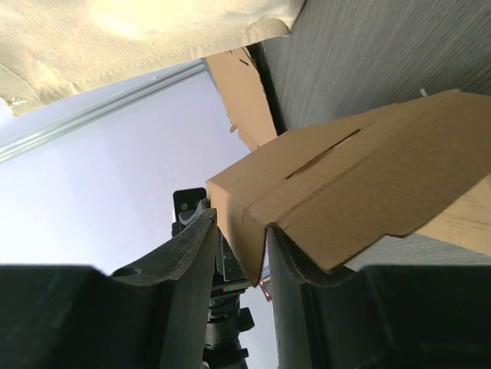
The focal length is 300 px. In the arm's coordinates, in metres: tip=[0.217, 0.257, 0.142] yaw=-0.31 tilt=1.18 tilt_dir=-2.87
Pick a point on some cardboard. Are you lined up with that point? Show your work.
Cardboard: pixel (341, 184)
Going straight down, the gripper lands at: (456, 113)
Gap right in the picture ≈ 0.007 m, after correcting for the viewing angle (in raw pixels, the point is left of the landing spot)
Gap up in the picture ≈ 0.032 m, after correcting for the viewing angle (in raw pixels, the point is below the landing spot)
Picture right, in the arm's axes = (cos(yaw), sin(yaw)) = (cos(-0.31), sin(-0.31)) = (0.952, -0.305)
Picture up, in the arm's axes = (-sin(yaw), cos(yaw)) = (0.305, 0.952)
Move = gap right · picture right + gap up · picture up = 0.007 · (0.952, -0.305) + 0.032 · (0.305, 0.952) = (0.016, 0.028) m
Goal = tip + move = (0.217, 0.257) + (0.016, 0.028) = (0.233, 0.285) m
Length of the move = √(0.016² + 0.028²) = 0.032 m
Lined up (within 0.02 m)? 0.032 ≥ 0.02, so no
